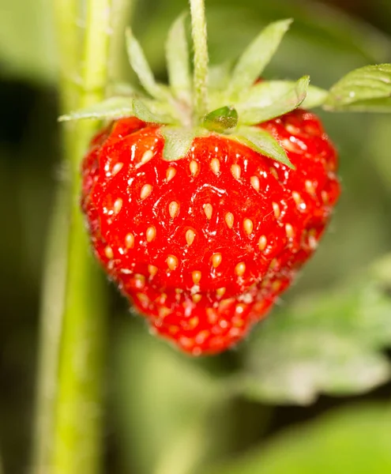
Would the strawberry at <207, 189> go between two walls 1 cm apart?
no
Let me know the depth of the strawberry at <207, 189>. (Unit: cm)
The depth is 10.7 cm.
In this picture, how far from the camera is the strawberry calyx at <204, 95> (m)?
Its depth is about 0.108 m.
